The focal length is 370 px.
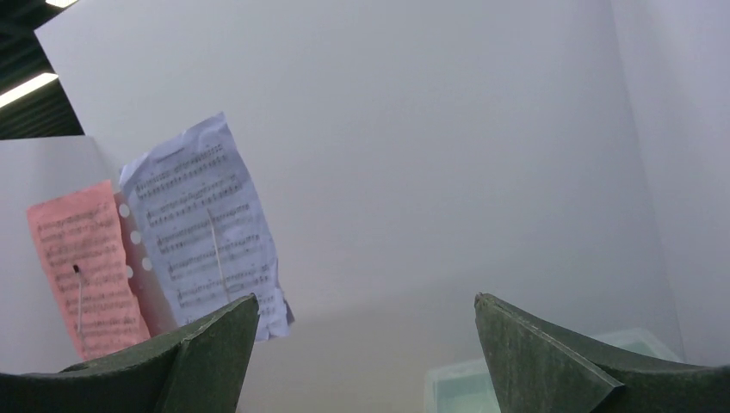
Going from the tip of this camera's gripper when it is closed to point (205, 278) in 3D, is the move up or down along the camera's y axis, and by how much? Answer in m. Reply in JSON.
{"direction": "down", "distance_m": 0.055}

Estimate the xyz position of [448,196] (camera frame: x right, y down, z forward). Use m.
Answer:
(0.154, -0.029, 0.754)

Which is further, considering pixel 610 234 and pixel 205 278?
pixel 610 234

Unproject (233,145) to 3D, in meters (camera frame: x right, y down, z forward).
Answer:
(-0.174, -0.082, 0.470)

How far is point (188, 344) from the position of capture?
3.46 inches

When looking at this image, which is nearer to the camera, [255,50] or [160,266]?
[160,266]

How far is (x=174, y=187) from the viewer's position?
19.78 inches

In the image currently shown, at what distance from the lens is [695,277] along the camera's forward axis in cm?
56.6

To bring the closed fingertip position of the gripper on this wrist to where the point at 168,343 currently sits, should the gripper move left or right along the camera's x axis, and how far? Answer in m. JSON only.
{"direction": "left", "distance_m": 0.046}

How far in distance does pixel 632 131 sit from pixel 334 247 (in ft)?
2.02

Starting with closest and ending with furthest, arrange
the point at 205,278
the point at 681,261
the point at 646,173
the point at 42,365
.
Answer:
the point at 205,278
the point at 681,261
the point at 646,173
the point at 42,365

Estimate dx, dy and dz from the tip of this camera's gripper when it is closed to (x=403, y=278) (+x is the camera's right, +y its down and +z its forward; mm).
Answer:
(72, 112, 675)

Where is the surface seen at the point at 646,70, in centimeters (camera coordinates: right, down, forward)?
(40.9, -20.9, 54.8)

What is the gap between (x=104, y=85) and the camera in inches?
36.14

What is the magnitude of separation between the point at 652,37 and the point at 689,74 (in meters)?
0.10

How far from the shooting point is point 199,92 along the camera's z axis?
0.85m

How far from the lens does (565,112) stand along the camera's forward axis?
2.186 ft

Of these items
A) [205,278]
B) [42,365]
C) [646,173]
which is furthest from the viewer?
[42,365]

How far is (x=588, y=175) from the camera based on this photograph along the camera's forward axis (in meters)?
0.68

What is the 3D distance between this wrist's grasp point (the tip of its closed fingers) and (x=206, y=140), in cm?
41.1

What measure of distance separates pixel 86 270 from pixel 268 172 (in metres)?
0.39

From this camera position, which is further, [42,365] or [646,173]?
[42,365]

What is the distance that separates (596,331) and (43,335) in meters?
1.13

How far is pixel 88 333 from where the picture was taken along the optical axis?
0.59 meters

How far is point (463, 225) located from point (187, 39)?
0.73 m

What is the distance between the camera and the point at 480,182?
73.2 centimetres

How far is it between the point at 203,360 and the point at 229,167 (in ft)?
1.36
